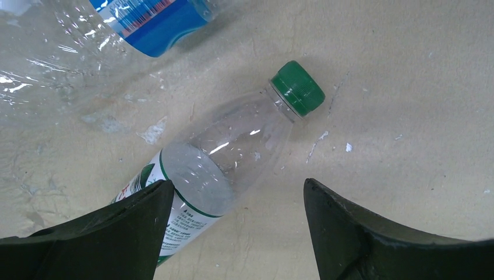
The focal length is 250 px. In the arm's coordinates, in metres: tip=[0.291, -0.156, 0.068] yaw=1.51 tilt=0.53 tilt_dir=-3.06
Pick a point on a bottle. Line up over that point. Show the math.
Bottle: pixel (77, 44)
Spot straight below the gripper: (246, 150)
Gap right in the image ≈ -0.127 m
Gap up in the image ≈ 0.079 m
Image right, in the arm's axes = (cos(yaw), sin(yaw)) = (cos(1.51), sin(1.51)) = (0.061, 0.998)
Image up, in the arm's axes = (-sin(yaw), cos(yaw)) = (-0.998, 0.061)
Move = gap right * image right + gap up * image up = -0.127 * (0.061, 0.998) + 0.079 * (-0.998, 0.061) = (-0.087, -0.122) m
Target = tip + move = (0.291, -0.156) + (-0.087, -0.122) = (0.204, -0.278) m
Length of the move = sqrt((-0.087)^2 + (-0.122)^2) = 0.150 m
Lined up before the move (within 0.02 m)? 0.150 >= 0.02, so no
